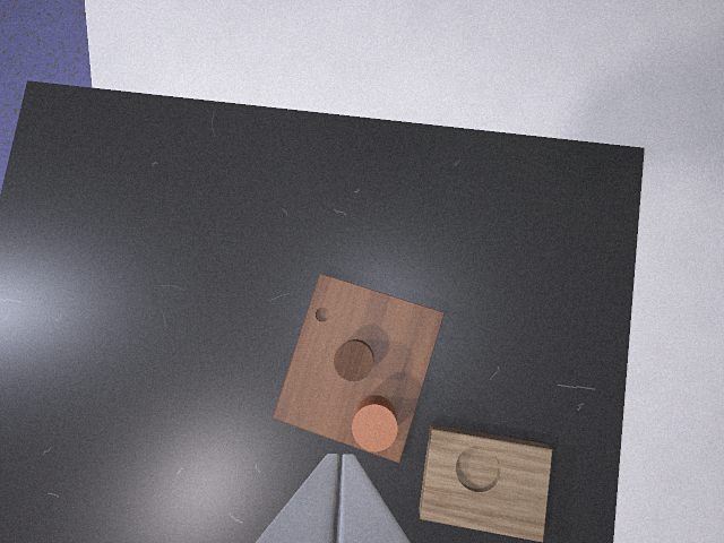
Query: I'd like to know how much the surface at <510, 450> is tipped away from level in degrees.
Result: 0°.
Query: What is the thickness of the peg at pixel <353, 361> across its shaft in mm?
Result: 24 mm.
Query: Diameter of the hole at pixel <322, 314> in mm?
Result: 9 mm.
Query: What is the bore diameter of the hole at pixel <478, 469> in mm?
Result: 26 mm.
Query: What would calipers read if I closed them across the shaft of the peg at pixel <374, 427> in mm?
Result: 25 mm.
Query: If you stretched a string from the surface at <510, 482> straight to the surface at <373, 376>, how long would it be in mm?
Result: 101 mm.
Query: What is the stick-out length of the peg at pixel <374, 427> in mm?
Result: 25 mm.
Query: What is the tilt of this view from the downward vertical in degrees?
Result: 7°.
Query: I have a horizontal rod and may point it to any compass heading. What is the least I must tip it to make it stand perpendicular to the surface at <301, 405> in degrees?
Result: 90°.
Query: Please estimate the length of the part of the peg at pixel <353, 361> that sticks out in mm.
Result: 15 mm.
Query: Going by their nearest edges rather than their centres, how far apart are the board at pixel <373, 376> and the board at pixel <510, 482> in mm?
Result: 13 mm.
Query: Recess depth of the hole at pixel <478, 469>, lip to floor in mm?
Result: 5 mm.
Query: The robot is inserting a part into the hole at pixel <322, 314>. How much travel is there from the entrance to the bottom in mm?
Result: 4 mm.
